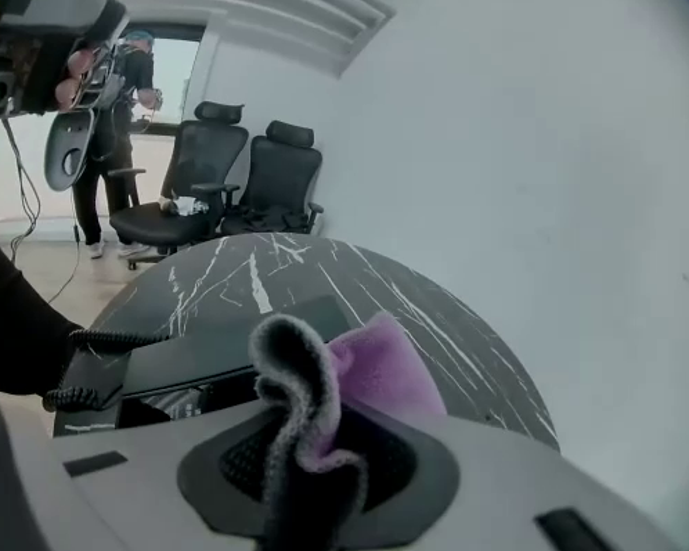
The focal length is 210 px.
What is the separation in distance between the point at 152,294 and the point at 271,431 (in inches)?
10.49

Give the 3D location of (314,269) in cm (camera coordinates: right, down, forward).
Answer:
(-6.0, -1.3, 42.4)

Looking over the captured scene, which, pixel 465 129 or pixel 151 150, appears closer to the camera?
pixel 465 129

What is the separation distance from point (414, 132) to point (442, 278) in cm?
64.8

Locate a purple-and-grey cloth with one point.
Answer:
(372,363)

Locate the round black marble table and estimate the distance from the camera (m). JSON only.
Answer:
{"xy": [432, 305], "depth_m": 0.486}

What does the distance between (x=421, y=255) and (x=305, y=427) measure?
781 mm

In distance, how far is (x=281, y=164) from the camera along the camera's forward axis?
1366 mm

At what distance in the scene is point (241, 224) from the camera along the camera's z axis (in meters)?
1.12

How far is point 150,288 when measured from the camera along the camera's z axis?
21.2 centimetres

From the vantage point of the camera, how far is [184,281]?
251mm

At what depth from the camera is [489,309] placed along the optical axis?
555mm

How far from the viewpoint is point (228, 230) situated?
104.6cm

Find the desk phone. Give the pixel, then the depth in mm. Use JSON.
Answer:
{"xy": [205, 357], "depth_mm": 125}

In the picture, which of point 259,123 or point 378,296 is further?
point 259,123

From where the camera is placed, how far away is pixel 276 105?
127.9 cm

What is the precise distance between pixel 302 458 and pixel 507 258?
678 millimetres

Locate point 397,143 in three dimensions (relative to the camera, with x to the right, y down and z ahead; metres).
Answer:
(0.259, -0.619, 0.903)

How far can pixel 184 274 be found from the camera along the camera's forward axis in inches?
10.35

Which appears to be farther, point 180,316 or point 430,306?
point 430,306
